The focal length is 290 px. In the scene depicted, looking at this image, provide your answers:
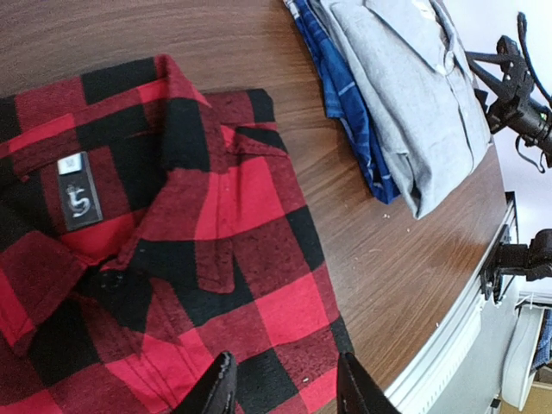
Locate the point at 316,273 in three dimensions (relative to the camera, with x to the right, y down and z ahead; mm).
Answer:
(20, 35, 173)

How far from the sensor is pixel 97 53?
0.137 m

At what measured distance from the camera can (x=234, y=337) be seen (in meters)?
0.154

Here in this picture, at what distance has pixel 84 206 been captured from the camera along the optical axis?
0.109 m

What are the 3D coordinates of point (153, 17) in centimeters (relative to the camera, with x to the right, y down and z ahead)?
(-9.0, -13.7, 15.6)

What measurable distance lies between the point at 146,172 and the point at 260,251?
7.5cm

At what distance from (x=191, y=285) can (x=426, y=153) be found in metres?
0.198

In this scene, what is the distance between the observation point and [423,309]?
31.0 cm

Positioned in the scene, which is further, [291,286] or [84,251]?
[291,286]

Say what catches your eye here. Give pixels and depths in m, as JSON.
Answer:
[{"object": "table", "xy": [405, 250], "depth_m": 0.289}, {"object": "blue plaid shirt", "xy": [349, 103], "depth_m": 0.223}, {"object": "red-and-black flannel", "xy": [216, 224], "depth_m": 0.148}]

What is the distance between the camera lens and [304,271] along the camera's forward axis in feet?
0.553

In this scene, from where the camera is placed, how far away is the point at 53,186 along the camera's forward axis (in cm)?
10.4

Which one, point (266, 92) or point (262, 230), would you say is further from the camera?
point (266, 92)

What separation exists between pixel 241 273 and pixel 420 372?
0.997 feet

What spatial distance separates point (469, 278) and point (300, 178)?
1.178 feet

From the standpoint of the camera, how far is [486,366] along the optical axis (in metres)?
0.472

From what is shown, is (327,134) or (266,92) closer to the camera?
(266,92)

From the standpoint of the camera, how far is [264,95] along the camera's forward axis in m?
0.184
